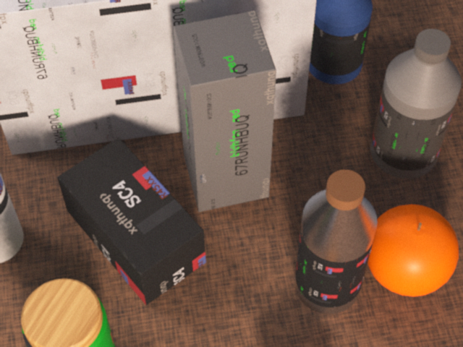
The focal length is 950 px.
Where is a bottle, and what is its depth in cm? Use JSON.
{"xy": [415, 107], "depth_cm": 86.0}
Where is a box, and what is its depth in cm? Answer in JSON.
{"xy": [226, 108], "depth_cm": 80.5}
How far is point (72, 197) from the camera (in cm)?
88.1
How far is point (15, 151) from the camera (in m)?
0.972
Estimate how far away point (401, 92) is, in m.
0.862
